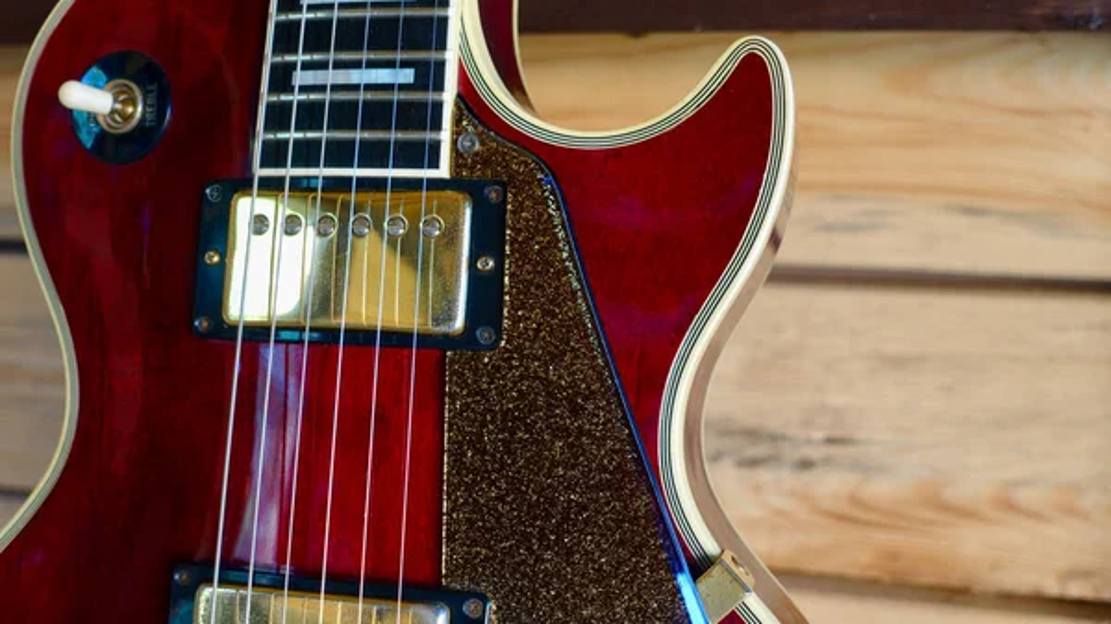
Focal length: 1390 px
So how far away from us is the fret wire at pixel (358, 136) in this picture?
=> 39.9cm
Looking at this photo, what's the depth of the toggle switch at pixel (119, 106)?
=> 40.3cm
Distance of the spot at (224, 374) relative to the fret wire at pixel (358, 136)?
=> 7.8cm
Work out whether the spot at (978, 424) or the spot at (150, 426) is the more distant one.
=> the spot at (978, 424)
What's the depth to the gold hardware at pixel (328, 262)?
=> 39.0cm
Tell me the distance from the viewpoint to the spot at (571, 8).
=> 47.1cm
